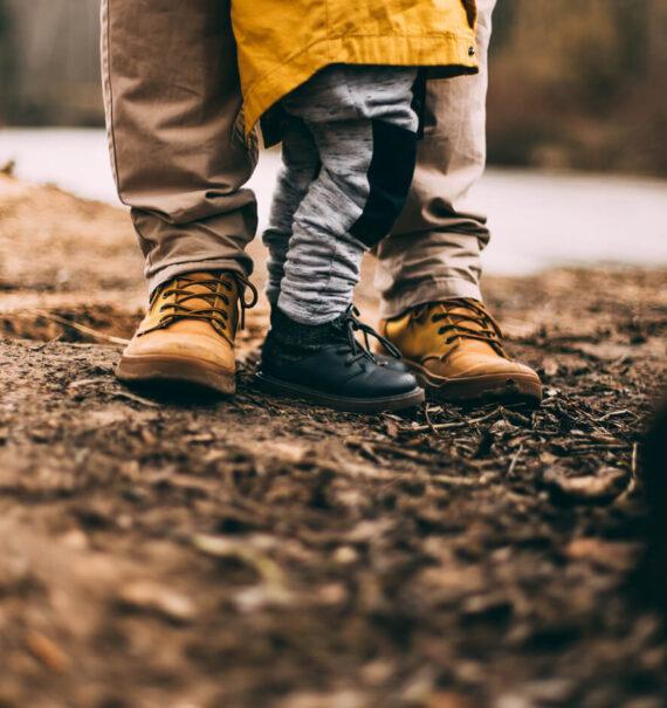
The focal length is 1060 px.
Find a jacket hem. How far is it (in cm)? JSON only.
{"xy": [360, 54], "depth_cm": 87.3}
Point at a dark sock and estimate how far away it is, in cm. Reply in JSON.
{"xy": [300, 337], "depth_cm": 97.5}
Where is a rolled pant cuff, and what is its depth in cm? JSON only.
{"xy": [192, 268], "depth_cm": 98.5}
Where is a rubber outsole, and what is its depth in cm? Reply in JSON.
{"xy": [341, 399], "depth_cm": 96.7}
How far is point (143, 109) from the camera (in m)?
0.980
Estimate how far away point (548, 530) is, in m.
0.751
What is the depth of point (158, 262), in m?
1.008
